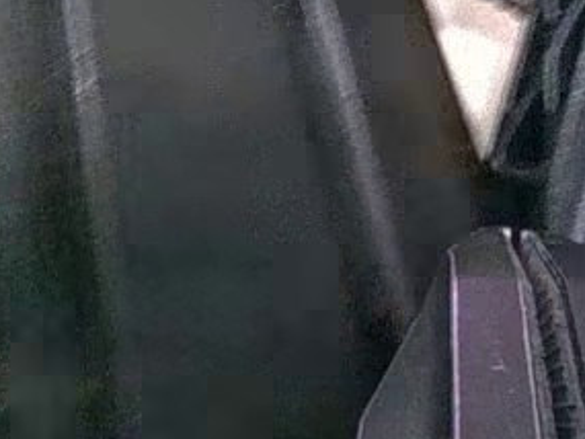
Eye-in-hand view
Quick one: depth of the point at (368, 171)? 10.6 cm.
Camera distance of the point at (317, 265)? 9.9 cm.
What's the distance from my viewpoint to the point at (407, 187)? 10.5 cm.
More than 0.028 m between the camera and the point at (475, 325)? Yes.
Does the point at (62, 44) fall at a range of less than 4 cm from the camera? No.
